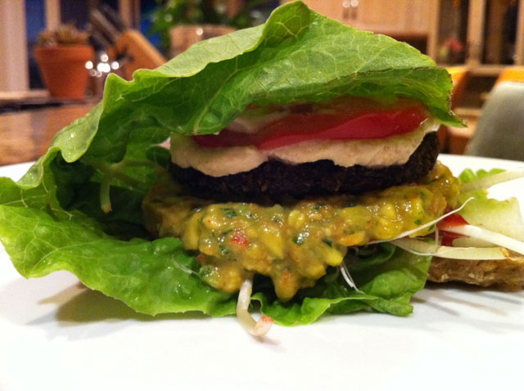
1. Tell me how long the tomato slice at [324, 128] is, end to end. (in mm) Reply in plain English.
Estimated 80 mm.
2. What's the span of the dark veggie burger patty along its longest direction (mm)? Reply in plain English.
Approximately 91 mm.
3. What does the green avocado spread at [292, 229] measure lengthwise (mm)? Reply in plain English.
Roughly 102 mm at its longest.
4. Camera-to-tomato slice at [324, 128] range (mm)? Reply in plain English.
About 280 mm from the camera.
